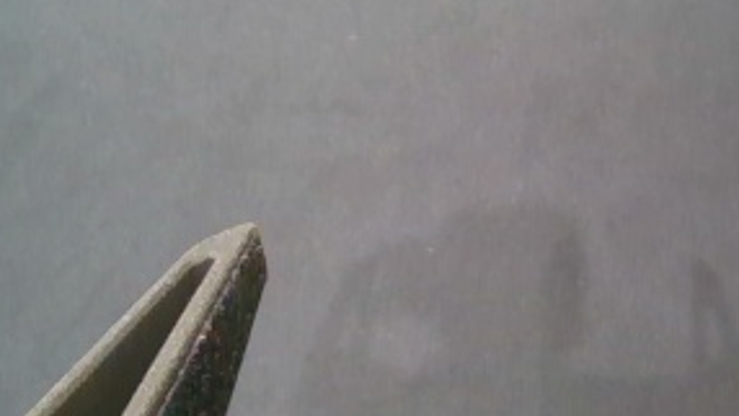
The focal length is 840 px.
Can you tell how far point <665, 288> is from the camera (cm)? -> 24.2 cm.
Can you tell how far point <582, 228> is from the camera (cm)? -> 25.5 cm.
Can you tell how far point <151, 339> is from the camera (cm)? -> 10.1 cm.
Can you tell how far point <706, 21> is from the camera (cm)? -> 28.0 cm.
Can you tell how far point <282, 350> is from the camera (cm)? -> 25.6 cm.
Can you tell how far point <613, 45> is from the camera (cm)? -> 28.3 cm.
